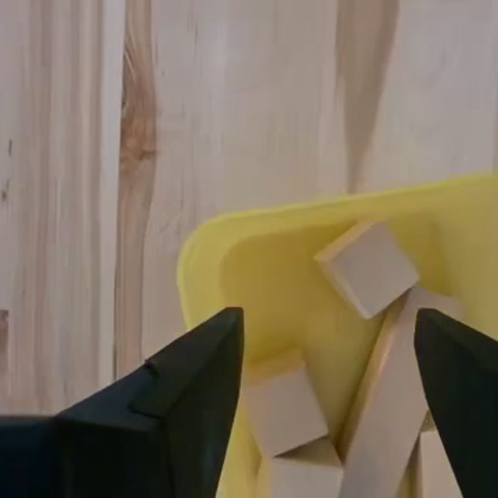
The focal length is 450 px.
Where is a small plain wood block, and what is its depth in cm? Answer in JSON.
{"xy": [300, 475], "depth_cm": 17.7}
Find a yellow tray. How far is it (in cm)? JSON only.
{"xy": [295, 310], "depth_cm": 20.4}
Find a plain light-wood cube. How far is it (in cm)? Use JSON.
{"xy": [436, 477], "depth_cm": 20.1}
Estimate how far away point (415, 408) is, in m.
0.197
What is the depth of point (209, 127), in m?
0.197
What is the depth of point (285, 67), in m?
0.200
